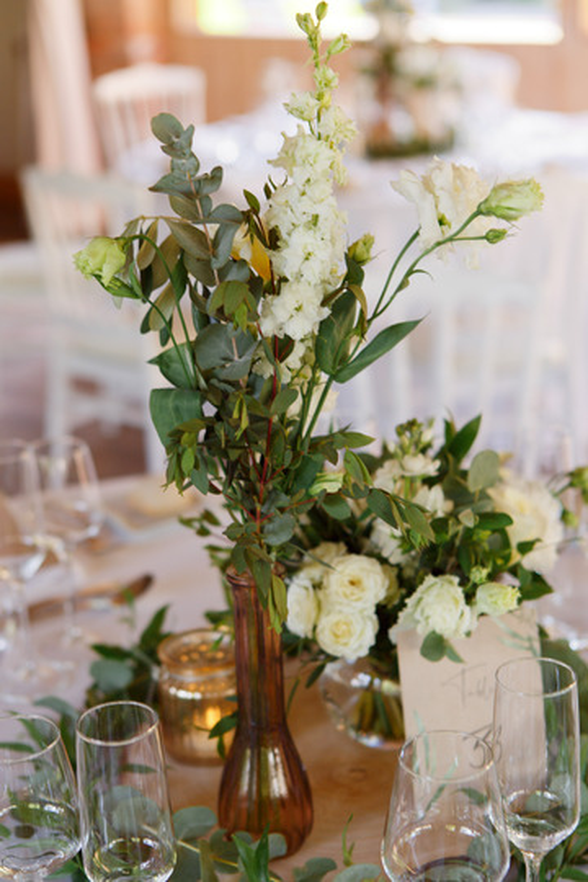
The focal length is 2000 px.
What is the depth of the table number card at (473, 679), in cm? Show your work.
Edge pixels: (397, 651), (540, 651)
Physical span parallel to the image plane ~ 11.2 cm
Span in the image = 540 - 397 = 143 px
Distance from the camera = focal length * physical span / span in the image = 2000 * 11.2 / 143 = 156.6 cm
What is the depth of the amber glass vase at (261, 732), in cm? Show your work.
Edge pixels: (253, 580), (253, 836)
Physical span parallel to the image plane ~ 19.5 cm
Span in the image = 836 - 580 = 256 px
Distance from the camera = focal length * physical span / span in the image = 2000 * 19.5 / 256 = 152.3 cm
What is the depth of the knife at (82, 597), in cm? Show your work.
Edge pixels: (28, 616), (151, 585)
Physical span parallel to the image plane ~ 12.7 cm
Span in the image = sqrt((151 - 28)**2 + (616 - 585)**2) = 127 px
Distance from the camera = focal length * physical span / span in the image = 2000 * 12.7 / 127 = 200.0 cm
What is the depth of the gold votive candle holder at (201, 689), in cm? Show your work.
Edge pixels: (199, 628), (198, 765)
Physical span parallel to the image plane ~ 11.4 cm
Span in the image = sqrt((199 - 198)**2 + (765 - 628)**2) = 137 px
Distance from the camera = focal length * physical span / span in the image = 2000 * 11.4 / 137 = 166.4 cm
